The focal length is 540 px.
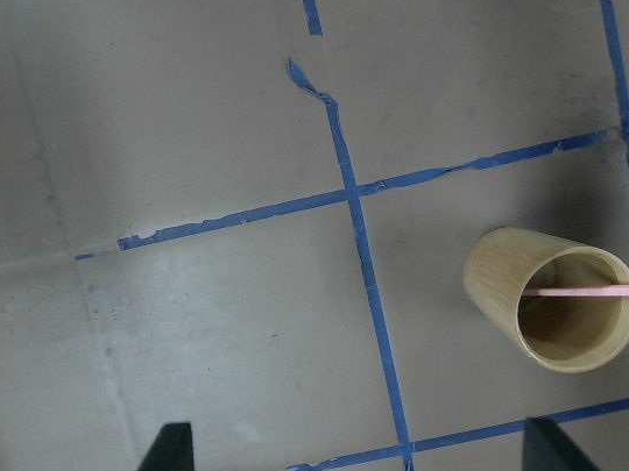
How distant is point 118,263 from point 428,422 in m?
0.312

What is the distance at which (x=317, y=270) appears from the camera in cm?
47.2

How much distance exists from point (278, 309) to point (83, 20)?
0.971 ft

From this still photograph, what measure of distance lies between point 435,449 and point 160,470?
1.394 feet

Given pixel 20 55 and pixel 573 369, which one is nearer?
pixel 573 369

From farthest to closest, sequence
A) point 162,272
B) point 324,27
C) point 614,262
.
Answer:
1. point 162,272
2. point 324,27
3. point 614,262

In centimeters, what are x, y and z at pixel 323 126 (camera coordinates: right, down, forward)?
(0.7, -9.3, 45.6)

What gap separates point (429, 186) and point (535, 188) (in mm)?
91

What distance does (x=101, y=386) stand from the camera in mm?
491

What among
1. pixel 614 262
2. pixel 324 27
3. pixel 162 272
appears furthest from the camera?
pixel 162 272

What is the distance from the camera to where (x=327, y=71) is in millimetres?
450

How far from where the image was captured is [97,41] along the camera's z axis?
452 mm

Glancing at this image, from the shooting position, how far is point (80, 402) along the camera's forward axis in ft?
1.620

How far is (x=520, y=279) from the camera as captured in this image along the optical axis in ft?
1.154

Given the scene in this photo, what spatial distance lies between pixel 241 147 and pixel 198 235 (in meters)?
0.086

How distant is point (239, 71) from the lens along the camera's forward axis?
45.2 cm

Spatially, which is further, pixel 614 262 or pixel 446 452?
pixel 446 452

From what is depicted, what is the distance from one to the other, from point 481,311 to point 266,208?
210 mm

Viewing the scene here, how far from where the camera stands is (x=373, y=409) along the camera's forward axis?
0.487m

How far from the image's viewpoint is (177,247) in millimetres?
473

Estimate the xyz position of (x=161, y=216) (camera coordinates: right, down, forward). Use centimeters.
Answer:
(-13.3, -1.6, 47.0)

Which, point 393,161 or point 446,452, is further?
point 446,452

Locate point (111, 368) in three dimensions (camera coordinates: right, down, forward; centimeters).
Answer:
(-18.4, 12.0, 48.9)
